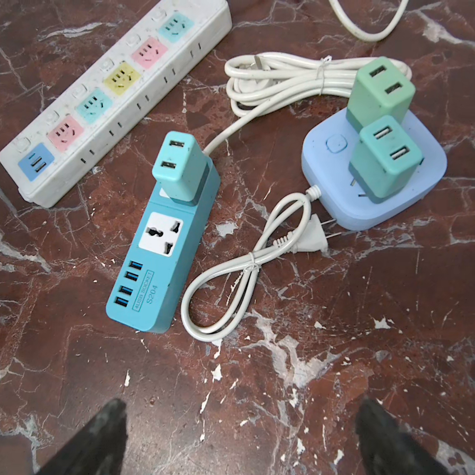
Operator: Moving from the round blue socket hub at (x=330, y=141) to the white power strip at (x=94, y=113), does the horizontal pixel coordinate increase?
Robot: No
Operator: After the white power strip at (x=94, y=113) and the round blue socket hub trade places, the white power strip at (x=94, y=113) ends up on which side of where it started in the image, left or right?
Robot: Right
Operator: With columns numbered from the right edge, is the column shift that would bring the blue power strip at (x=152, y=274) to the centre positive or negative?
Robot: Negative
Operator: On a round trip from its current spot to the blue power strip at (x=152, y=274) and back, does the gripper's outbound leg head left in the camera view?
Robot: Yes
Operator: Using screen coordinates where y increases downward, is the dy needed to move a cursor from the blue power strip at (x=152, y=274) to the round blue socket hub negative or positive?
Robot: Negative
